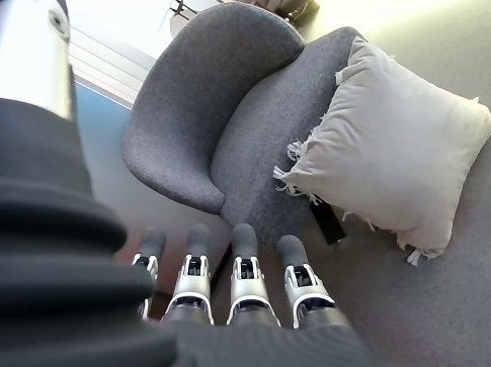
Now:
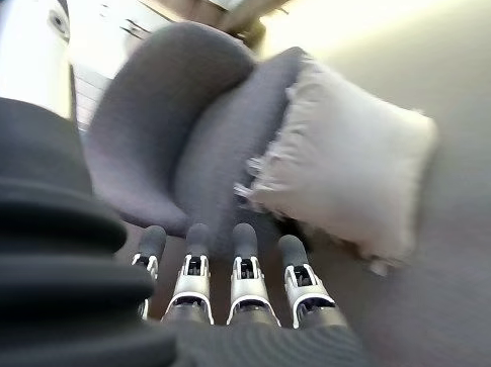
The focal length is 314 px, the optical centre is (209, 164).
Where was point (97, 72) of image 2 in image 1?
[144, 52]
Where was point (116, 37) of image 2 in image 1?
[164, 18]
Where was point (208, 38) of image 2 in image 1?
[255, 20]
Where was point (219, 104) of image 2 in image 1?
[261, 87]
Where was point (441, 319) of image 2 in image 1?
[476, 313]
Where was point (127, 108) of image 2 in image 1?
[172, 88]
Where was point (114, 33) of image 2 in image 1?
[161, 14]
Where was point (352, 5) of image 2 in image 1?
out of view
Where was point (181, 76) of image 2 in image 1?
[226, 57]
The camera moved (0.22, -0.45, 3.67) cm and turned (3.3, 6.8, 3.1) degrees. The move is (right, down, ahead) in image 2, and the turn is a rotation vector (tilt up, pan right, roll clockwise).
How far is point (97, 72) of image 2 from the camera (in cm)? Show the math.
In image 1: (144, 52)
Lens distortion: small
With the camera's turn undone = (144, 52) rotated by (-3.3, -6.8, -3.1) degrees = (100, 73)
Disparity in x = 100 − 97 = 3 px, too small to triangulate
Depth by eye ≈ 205.9 cm
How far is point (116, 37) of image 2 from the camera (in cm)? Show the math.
In image 1: (164, 18)
Lens distortion: small
With the camera's turn undone = (164, 18) rotated by (-3.3, -6.8, -3.1) degrees = (119, 40)
Disparity in x = 119 − 116 = 3 px, too small to triangulate
Depth by eye ≈ 212.5 cm
